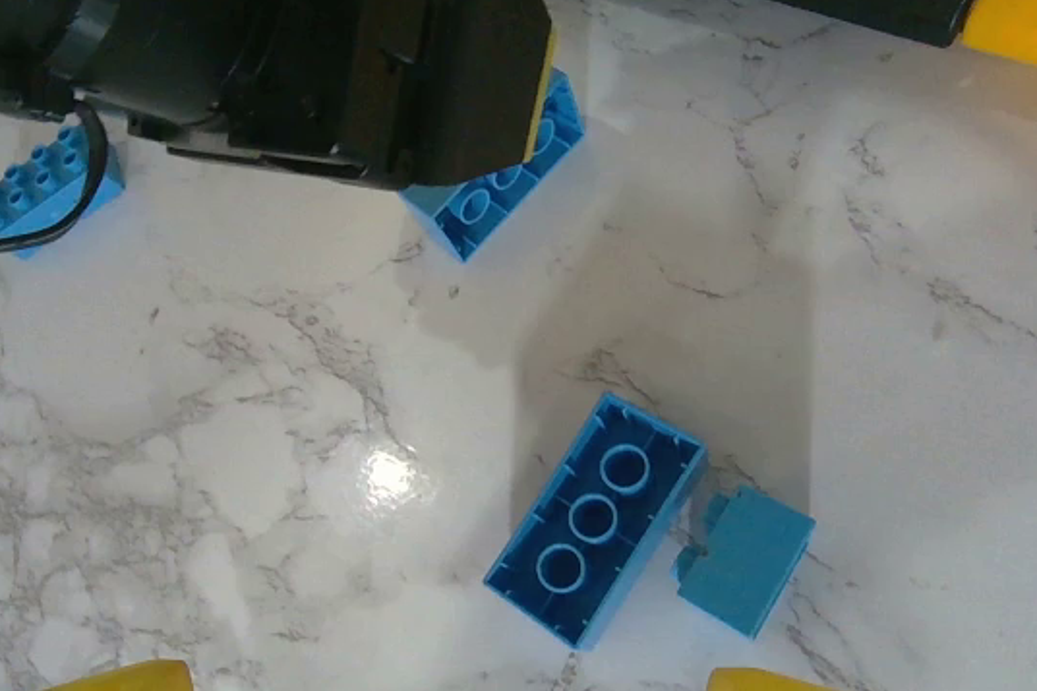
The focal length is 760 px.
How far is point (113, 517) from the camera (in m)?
0.293
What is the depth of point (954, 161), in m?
0.219
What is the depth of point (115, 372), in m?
0.317
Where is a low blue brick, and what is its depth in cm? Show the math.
Pixel: (736, 577)
Endpoints: (708, 612), (773, 499)
Size in pixels = sqrt((773 - 708)**2 + (612 - 499)**2) = 130 px
True size ~ 3.1 cm
Depth = focal length * true size / size in pixels = 760 * 3.1 / 130 = 18.1 cm
